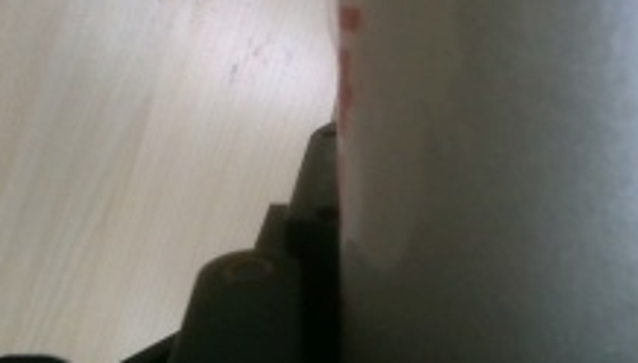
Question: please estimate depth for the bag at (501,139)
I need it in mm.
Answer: Around 57mm

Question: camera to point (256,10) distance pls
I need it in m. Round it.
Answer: Around 0.35m

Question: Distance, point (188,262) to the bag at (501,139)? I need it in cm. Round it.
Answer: Around 35cm

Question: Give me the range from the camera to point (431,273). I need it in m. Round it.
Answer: Around 0.06m

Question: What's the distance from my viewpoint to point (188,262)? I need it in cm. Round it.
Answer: Around 39cm

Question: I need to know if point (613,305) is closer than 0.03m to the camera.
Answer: No

